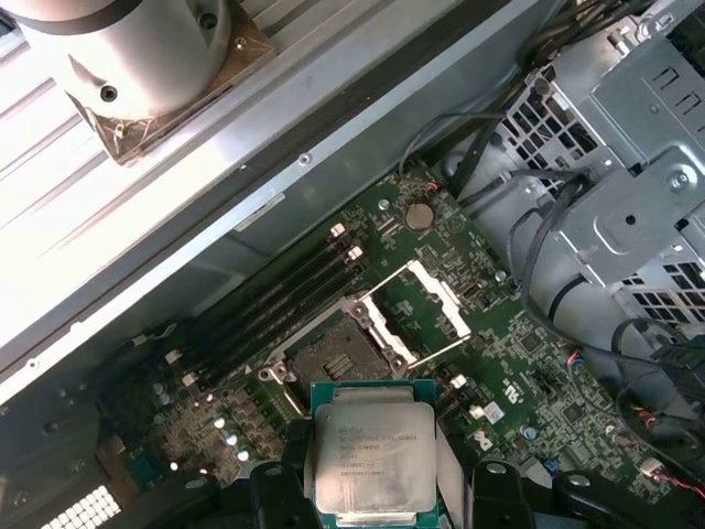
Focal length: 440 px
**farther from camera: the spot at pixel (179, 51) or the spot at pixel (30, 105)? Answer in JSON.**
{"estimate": "spot at pixel (30, 105)"}

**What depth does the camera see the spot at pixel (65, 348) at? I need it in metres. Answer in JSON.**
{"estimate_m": 0.177}

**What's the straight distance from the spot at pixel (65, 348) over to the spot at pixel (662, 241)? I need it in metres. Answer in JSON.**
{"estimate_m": 0.301}

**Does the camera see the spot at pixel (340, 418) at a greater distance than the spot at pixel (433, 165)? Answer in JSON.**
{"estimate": false}

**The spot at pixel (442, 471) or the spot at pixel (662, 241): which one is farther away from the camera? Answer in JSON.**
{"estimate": "spot at pixel (662, 241)"}

